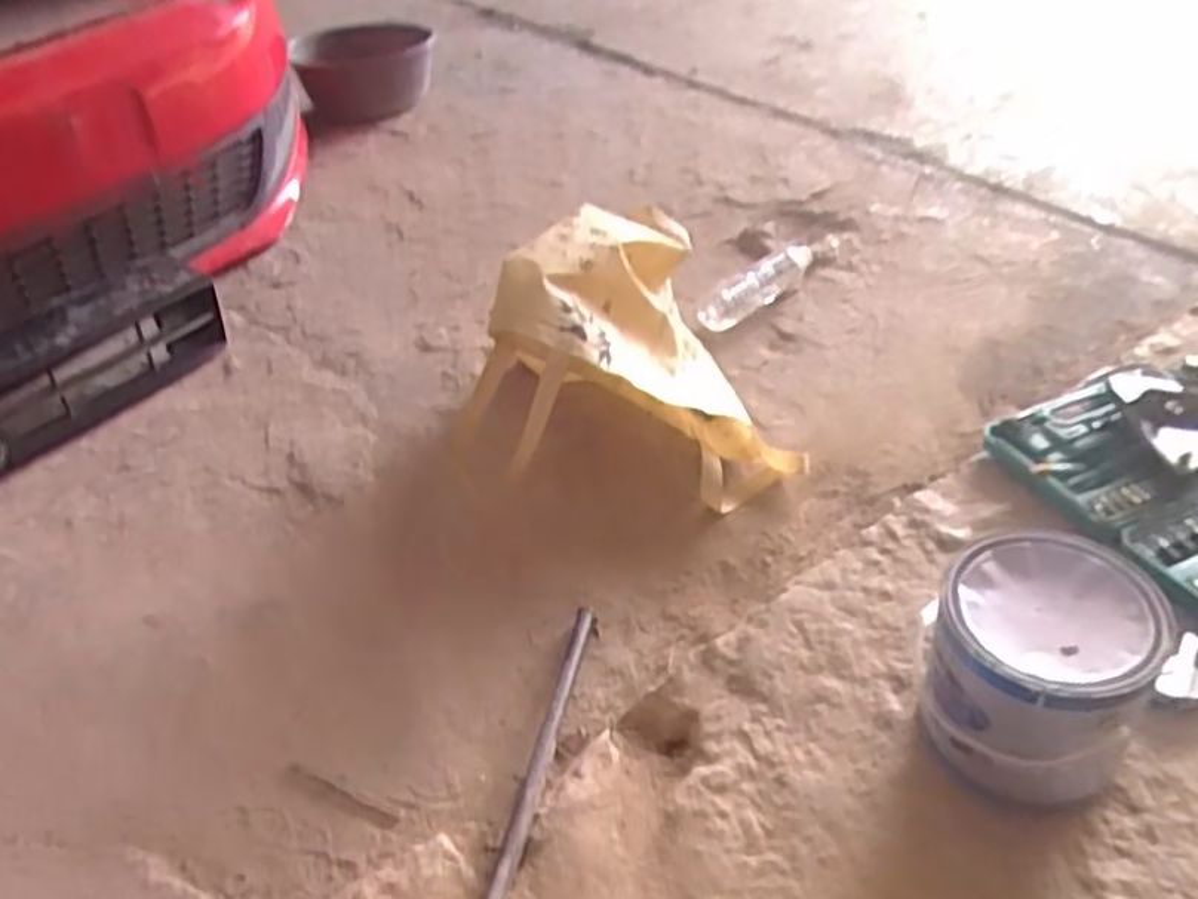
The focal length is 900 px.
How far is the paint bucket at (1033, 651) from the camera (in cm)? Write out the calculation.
Opposite edges: (1048, 530), (1048, 805)
Physical size ≈ 21.7 cm
Apparent size = 805 − 530 = 275 px
Distance = focal length × physical size ÷ apparent size = 900 × 21.7 ÷ 275 = 71.0 cm
